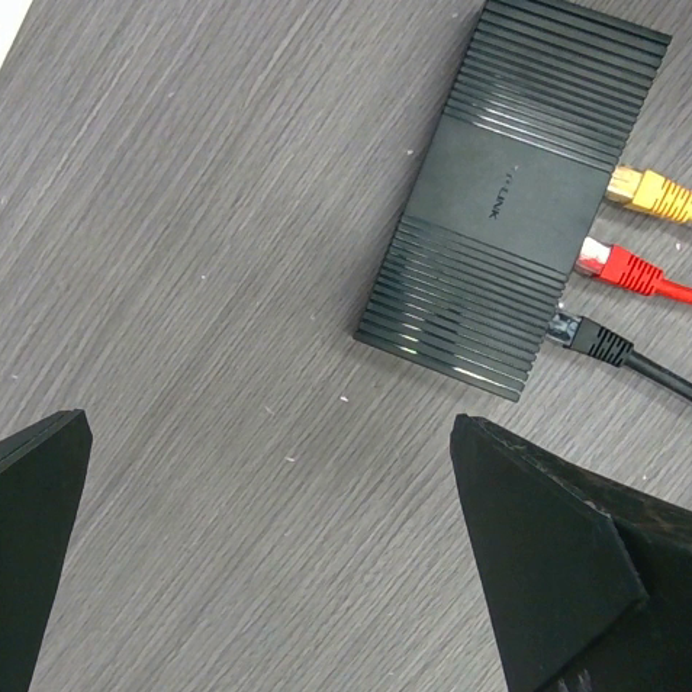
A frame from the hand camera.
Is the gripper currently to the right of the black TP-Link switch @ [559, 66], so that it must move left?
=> No.
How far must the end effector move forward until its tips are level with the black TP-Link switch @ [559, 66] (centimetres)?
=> The black TP-Link switch @ [559, 66]: 13.6 centimetres.
